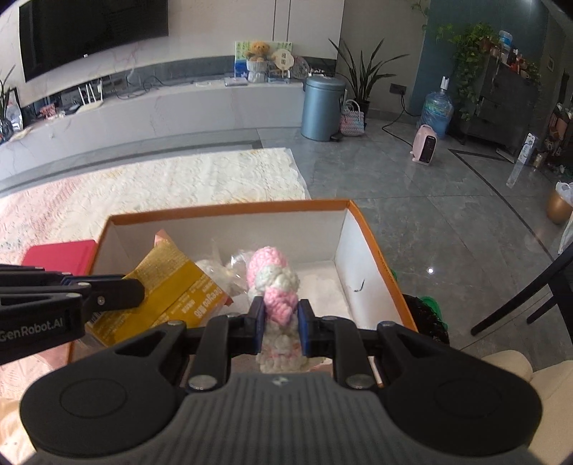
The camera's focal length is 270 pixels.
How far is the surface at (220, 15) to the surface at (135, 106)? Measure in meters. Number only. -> 0.826
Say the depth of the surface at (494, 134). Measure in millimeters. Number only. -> 1978
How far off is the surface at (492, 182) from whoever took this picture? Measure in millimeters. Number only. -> 1575
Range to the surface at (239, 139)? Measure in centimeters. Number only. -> 158.8
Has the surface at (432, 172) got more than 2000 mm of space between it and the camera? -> No.
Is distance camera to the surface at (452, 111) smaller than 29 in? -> No.
